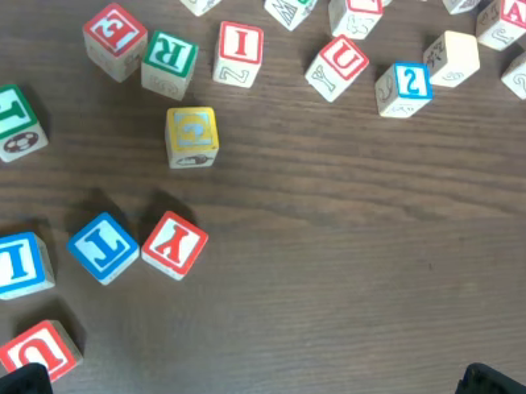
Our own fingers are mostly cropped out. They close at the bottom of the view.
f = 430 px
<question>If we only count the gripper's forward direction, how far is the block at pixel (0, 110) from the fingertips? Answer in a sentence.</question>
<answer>The approach depth from the fingertips to the block at pixel (0, 110) is about 184mm.</answer>
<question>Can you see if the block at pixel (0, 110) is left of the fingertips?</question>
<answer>yep</answer>
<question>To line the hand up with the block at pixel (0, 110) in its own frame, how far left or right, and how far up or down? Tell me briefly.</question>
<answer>Move the gripper 145mm left and 30mm up.</answer>
